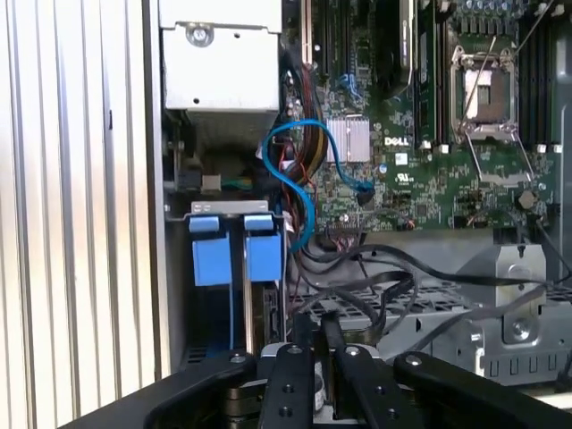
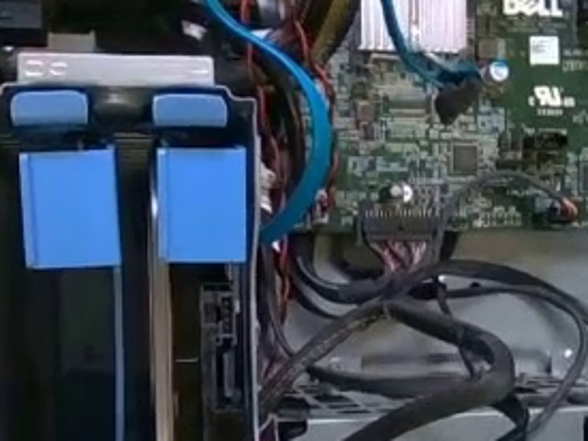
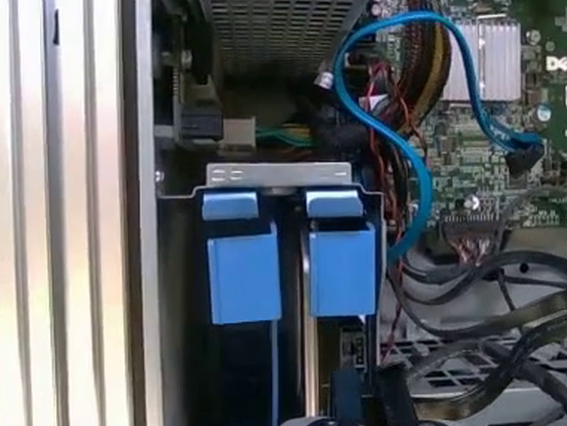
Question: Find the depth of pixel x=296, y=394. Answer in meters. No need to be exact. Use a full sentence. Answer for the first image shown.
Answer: The distance from the camera to pixel x=296, y=394 comes out to 0.09 metres.

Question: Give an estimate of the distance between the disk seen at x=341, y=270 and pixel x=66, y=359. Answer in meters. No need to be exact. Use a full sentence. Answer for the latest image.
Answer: From the disk seen at x=341, y=270 to pixel x=66, y=359 it is 0.21 metres.

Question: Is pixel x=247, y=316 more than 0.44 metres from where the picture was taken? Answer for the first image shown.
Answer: no

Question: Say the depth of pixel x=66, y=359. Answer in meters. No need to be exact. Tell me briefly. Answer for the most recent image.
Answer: The camera is separated from pixel x=66, y=359 by 0.33 metres.

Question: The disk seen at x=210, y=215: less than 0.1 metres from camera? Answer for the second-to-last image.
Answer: no

